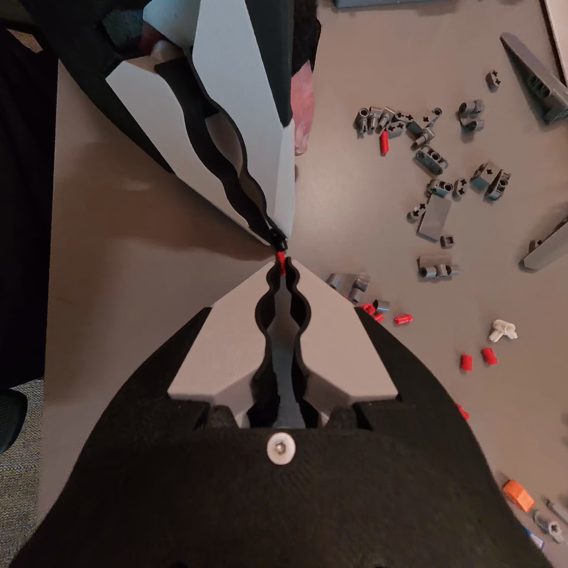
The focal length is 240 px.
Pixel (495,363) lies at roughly 6.0 inches from the camera.
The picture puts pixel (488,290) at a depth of 6.5 inches.
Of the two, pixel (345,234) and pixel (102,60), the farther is pixel (345,234).
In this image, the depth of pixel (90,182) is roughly 6.0 inches.
